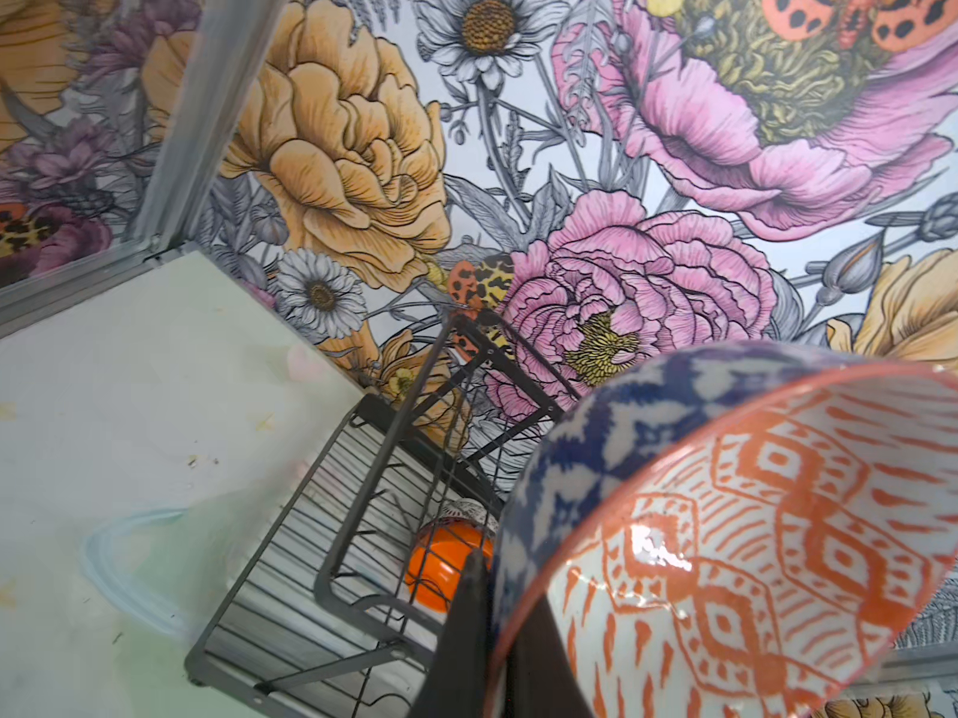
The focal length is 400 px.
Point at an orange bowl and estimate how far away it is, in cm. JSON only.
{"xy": [444, 544], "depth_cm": 46.3}
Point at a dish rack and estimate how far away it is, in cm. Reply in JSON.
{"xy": [320, 634], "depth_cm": 40.4}
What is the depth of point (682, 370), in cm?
7.1
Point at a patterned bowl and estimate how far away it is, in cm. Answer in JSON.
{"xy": [743, 510], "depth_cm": 12.1}
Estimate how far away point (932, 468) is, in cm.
9.0
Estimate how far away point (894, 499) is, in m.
0.099
